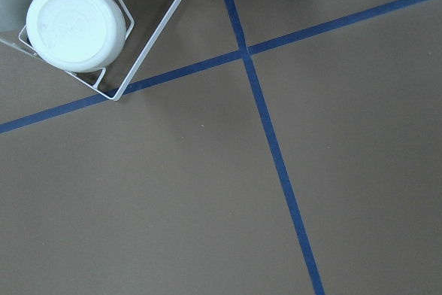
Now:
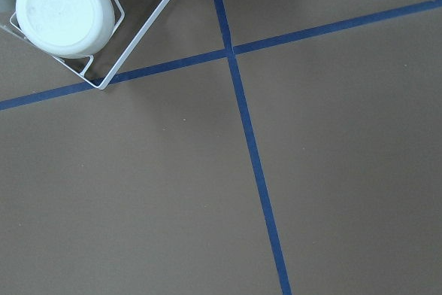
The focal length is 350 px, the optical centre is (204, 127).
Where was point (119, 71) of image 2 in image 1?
[132, 81]
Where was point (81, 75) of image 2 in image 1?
[94, 88]
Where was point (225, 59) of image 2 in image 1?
[241, 60]
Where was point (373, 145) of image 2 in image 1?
[402, 139]
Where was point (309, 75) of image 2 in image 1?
[329, 71]
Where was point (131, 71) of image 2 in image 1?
[144, 80]
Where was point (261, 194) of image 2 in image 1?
[288, 197]
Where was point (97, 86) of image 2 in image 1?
[111, 97]
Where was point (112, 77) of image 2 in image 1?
[126, 87]
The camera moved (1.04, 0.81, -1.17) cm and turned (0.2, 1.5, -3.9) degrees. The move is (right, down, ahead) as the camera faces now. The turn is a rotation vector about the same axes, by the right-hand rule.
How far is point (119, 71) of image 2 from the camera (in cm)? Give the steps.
In image 1: (132, 81)
Lens distortion: small
Without the rotation = (132, 81) rotated by (-0.2, -1.5, 3.9) degrees = (126, 77)
Shift in x = 126 - 119 = 7 px, too small to triangulate
Depth by eye ~ 40.0 cm
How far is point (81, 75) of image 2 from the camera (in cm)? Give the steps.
In image 1: (94, 88)
Lens distortion: small
Without the rotation = (94, 88) rotated by (-0.2, -1.5, 3.9) degrees = (87, 81)
Shift in x = 87 - 81 = 6 px, too small to triangulate
Depth by eye ~ 39.4 cm
